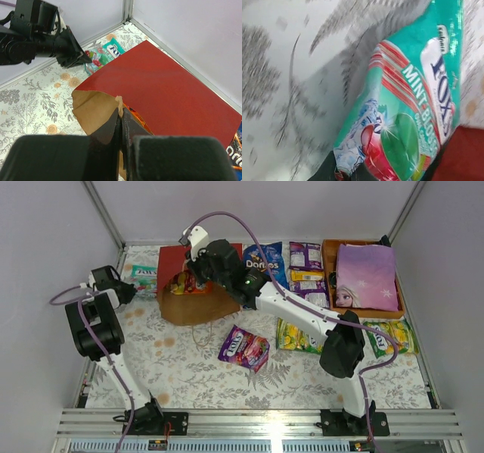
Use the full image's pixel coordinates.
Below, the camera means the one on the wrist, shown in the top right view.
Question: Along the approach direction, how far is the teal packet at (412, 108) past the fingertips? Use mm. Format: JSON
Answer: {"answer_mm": 34}

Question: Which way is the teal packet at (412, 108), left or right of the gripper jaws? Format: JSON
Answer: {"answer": "right"}

